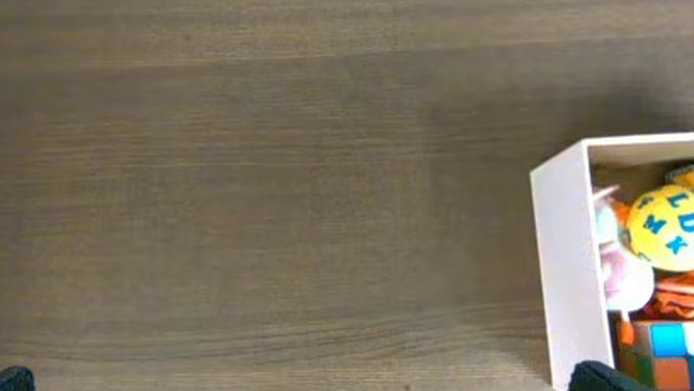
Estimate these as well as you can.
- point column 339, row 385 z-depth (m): 0.464
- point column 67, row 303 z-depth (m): 0.471
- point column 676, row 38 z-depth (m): 0.530
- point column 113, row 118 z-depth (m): 0.504
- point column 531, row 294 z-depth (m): 0.482
